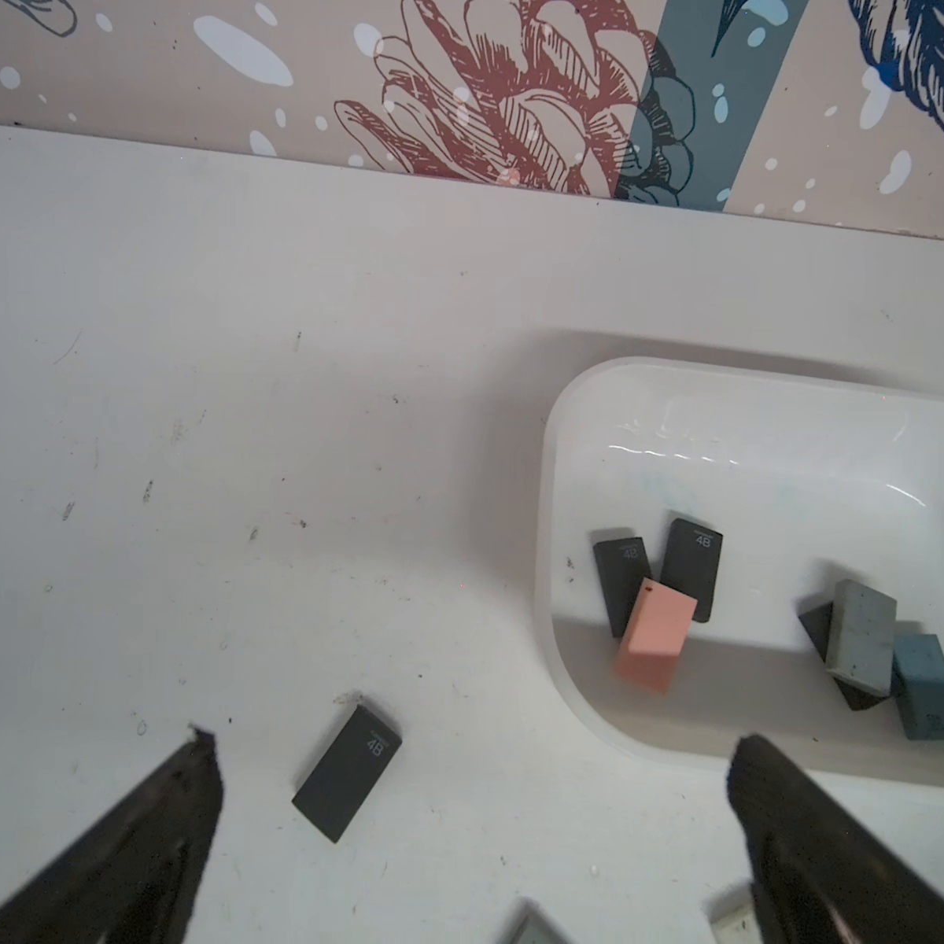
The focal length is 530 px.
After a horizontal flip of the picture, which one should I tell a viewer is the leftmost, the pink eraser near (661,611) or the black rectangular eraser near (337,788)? the pink eraser
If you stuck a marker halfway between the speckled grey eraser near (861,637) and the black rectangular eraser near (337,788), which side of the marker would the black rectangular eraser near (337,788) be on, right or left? left
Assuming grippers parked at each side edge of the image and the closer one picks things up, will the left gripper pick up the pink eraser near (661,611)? no
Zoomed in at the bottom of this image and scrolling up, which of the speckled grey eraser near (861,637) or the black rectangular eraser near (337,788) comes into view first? the black rectangular eraser
